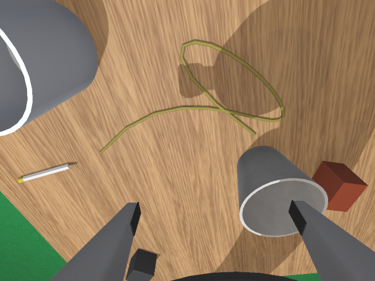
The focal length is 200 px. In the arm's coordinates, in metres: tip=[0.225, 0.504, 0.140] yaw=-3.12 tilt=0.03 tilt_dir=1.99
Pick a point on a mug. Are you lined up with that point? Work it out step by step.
Mug: at (42, 59)
Going straight down, the gripper lands at: (201, 117)
Error right in the picture ≈ -0.107 m
Error up in the picture ≈ 0.081 m
Picture right, in the arm's axes = (cos(yaw), sin(yaw)) = (cos(-3.12), sin(-3.12)) = (-1.000, -0.022)
Picture up, in the arm's axes = (-sin(yaw), cos(yaw)) = (0.022, -1.000)
Move = error right · picture right + error up · picture up = -0.107 · (-1.000, -0.022) + 0.081 · (0.022, -1.000) = (0.109, -0.079) m
Target = tip + move = (0.225, 0.504) + (0.109, -0.079) = (0.334, 0.425) m
Distance to move = √(0.109² + (-0.079)²) = 0.135 m
Lined up (within 0.02 m)? 0.135 ≥ 0.02, so no
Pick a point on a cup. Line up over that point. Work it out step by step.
Cup: at (275, 196)
Going straight down, the gripper lands at: (201, 117)
Error right in the picture ≈ 0.094 m
Error up in the picture ≈ -0.102 m
Picture right, in the arm's axes = (cos(yaw), sin(yaw)) = (cos(-3.12), sin(-3.12)) = (-1.000, -0.022)
Picture up, in the arm's axes = (-sin(yaw), cos(yaw)) = (0.022, -1.000)
Move = error right · picture right + error up · picture up = 0.094 · (-1.000, -0.022) + (-0.102) · (0.022, -1.000) = (-0.096, 0.100) m
Target = tip + move = (0.225, 0.504) + (-0.096, 0.100) = (0.129, 0.604) m
Distance to move = √((-0.096)² + 0.100²) = 0.139 m
Lined up before moving (within 0.02 m)? 0.139 ≥ 0.02, so no
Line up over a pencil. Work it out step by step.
Pencil: at (45, 173)
Going straight down, the gripper lands at: (201, 117)
Error right in the picture ≈ -0.219 m
Error up in the picture ≈ -0.071 m
Picture right, in the arm's axes = (cos(yaw), sin(yaw)) = (cos(-3.12), sin(-3.12)) = (-1.000, -0.022)
Picture up, in the arm's axes = (-sin(yaw), cos(yaw)) = (0.022, -1.000)
Move = error right · picture right + error up · picture up = -0.219 · (-1.000, -0.022) + (-0.071) · (0.022, -1.000) = (0.217, 0.076) m
Target = tip + move = (0.225, 0.504) + (0.217, 0.076) = (0.442, 0.580) m
Distance to move = √(0.217² + 0.076²) = 0.230 m
Lined up before moving (within 0.02 m)? 0.230 ≥ 0.02, so no
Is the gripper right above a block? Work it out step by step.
Block: at (339, 185)
Going straight down, the gripper lands at: (201, 117)
Error right in the picture ≈ 0.161 m
Error up in the picture ≈ -0.076 m
Picture right, in the arm's axes = (cos(yaw), sin(yaw)) = (cos(-3.12), sin(-3.12)) = (-1.000, -0.022)
Picture up, in the arm's axes = (-sin(yaw), cos(yaw)) = (0.022, -1.000)
Move = error right · picture right + error up · picture up = 0.161 · (-1.000, -0.022) + (-0.076) · (0.022, -1.000) = (-0.163, 0.072) m
Target = tip + move = (0.225, 0.504) + (-0.163, 0.072) = (0.062, 0.576) m
Distance to move = √((-0.163)² + 0.072²) = 0.178 m
Lined up (within 0.02 m)? 0.178 ≥ 0.02, so no
